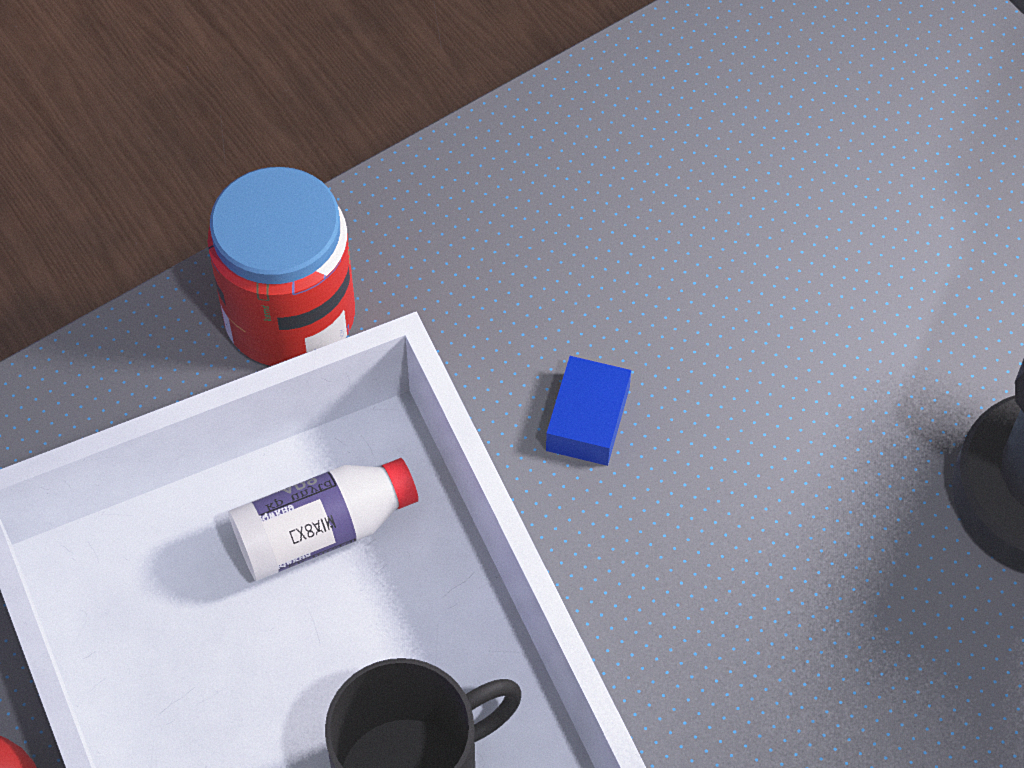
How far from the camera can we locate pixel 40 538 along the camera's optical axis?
1.400 metres

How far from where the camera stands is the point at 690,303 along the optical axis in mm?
1492

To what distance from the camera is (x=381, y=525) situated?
1.405 m

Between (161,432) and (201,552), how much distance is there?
8.6cm

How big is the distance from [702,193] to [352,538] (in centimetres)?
36.4

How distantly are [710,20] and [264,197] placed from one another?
1.317ft

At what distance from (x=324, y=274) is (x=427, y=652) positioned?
24.5 centimetres

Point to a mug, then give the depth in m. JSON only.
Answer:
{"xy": [411, 717], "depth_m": 1.333}

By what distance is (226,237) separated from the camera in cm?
137.7

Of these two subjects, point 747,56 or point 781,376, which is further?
point 747,56

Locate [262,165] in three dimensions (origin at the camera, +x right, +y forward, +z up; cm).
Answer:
(-29.9, 264.2, 26.2)

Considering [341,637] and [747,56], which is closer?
[341,637]

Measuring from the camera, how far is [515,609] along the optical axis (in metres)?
1.377

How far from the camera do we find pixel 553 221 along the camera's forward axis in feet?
5.000

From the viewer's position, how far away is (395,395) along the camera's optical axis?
4.760 feet

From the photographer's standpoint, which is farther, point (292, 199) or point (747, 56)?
point (747, 56)

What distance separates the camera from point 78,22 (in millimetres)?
2748

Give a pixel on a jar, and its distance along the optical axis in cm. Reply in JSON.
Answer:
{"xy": [281, 264], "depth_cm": 136.7}

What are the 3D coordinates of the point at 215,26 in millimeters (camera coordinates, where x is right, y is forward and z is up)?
(-369, 2746, 445)
